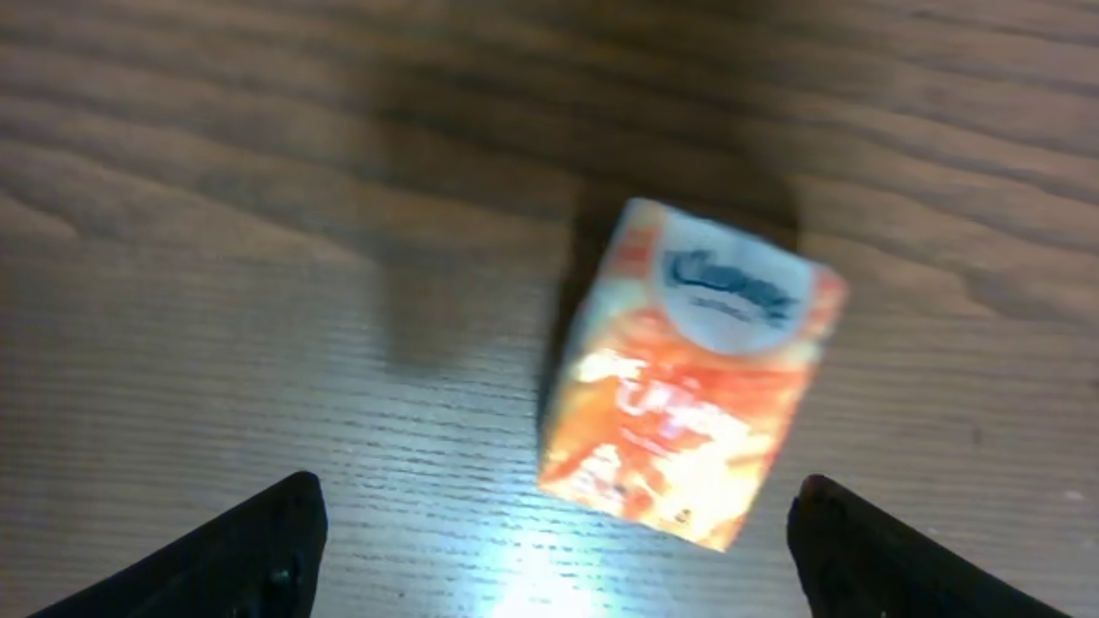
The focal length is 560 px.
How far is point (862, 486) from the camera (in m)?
0.165
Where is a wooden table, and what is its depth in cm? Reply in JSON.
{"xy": [205, 344], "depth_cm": 15.0}
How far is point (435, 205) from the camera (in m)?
0.147
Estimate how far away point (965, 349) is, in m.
0.159
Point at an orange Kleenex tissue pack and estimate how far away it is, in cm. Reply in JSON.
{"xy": [696, 371], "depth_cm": 12.3}
